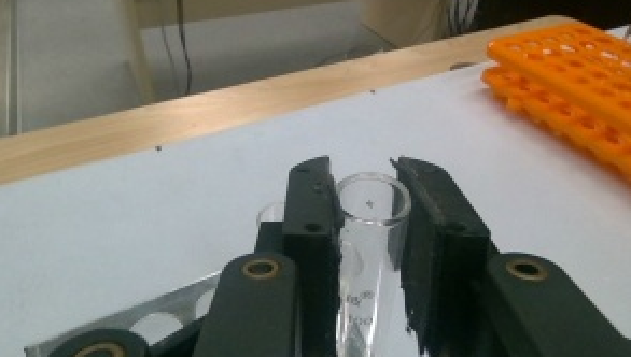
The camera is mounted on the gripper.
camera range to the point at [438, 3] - 181.7 cm
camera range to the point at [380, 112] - 41.1 cm
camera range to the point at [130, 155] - 35.3 cm
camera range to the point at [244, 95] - 46.6 cm
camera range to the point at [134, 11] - 139.9 cm
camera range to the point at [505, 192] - 33.1 cm
